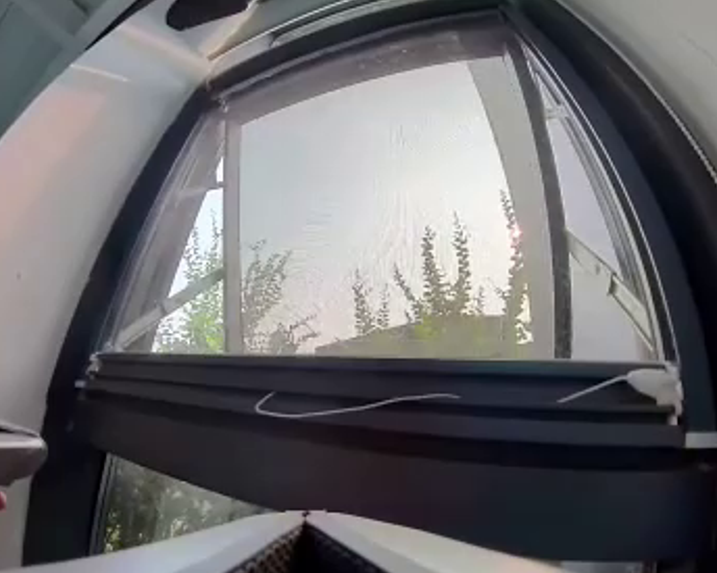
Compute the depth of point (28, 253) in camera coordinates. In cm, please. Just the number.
31.4

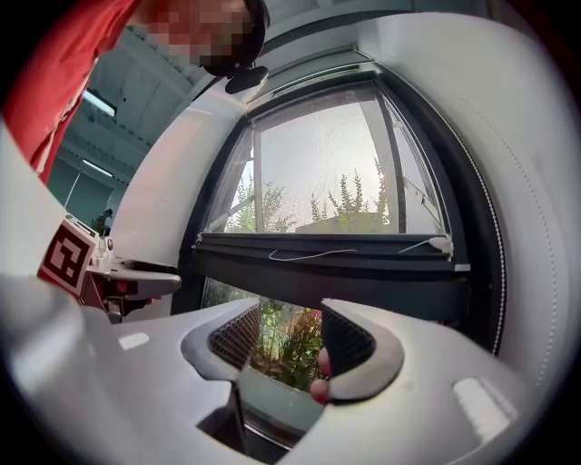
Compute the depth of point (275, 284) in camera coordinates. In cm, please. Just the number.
26.5

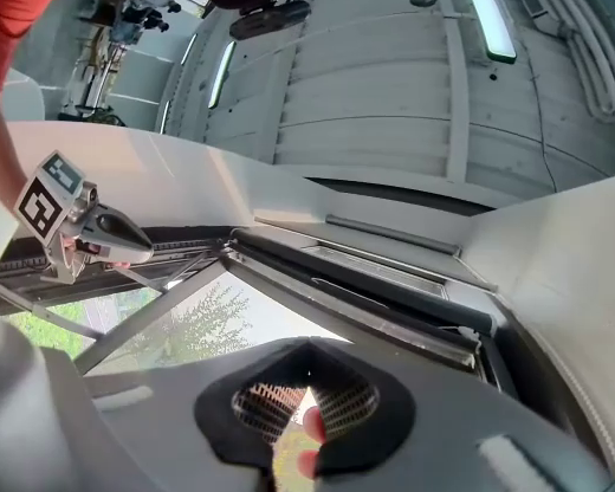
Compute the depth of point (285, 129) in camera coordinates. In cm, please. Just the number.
171.8

